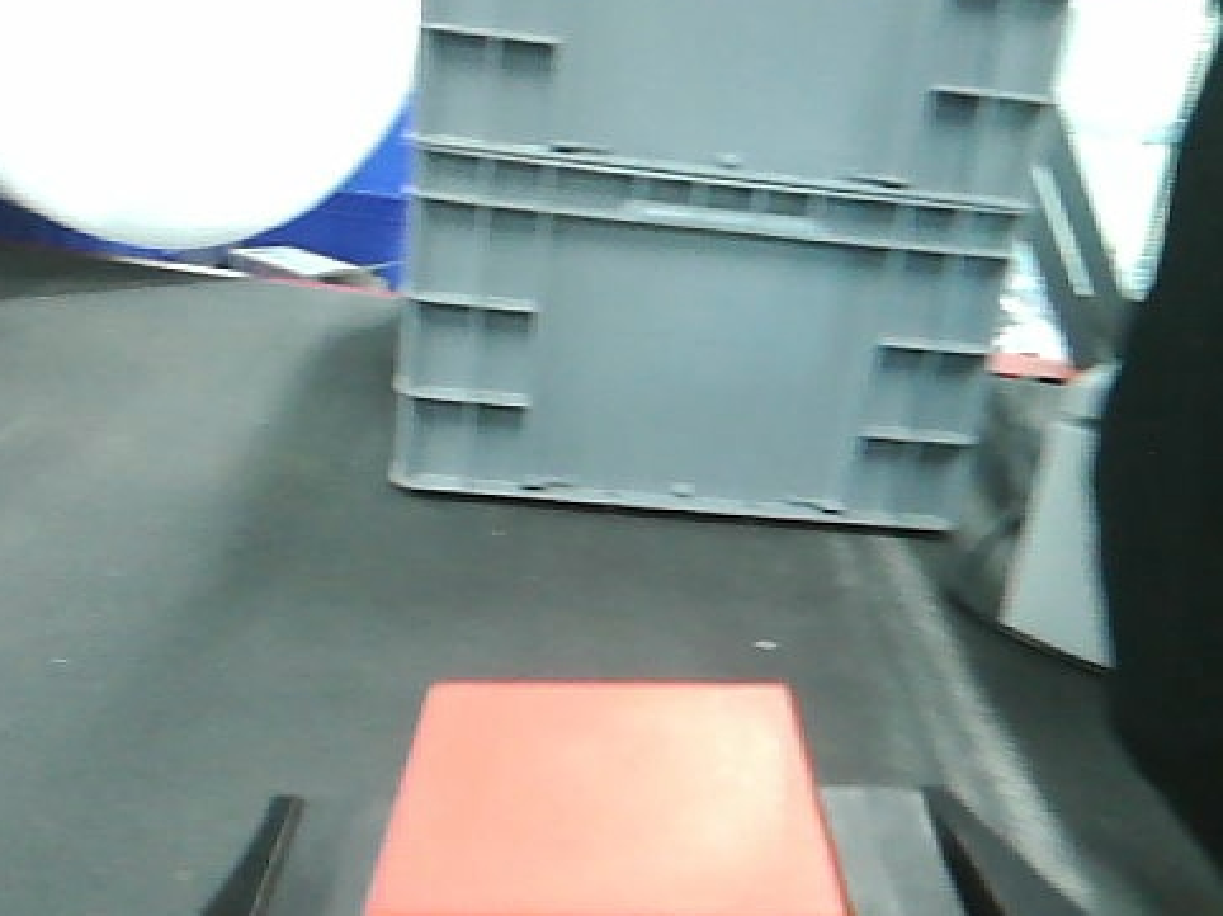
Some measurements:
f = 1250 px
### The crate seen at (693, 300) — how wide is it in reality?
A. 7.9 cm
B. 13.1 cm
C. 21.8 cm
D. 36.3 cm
C

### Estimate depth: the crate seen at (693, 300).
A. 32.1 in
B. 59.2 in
A

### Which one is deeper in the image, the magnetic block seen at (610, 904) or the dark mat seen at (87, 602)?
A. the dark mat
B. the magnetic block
A

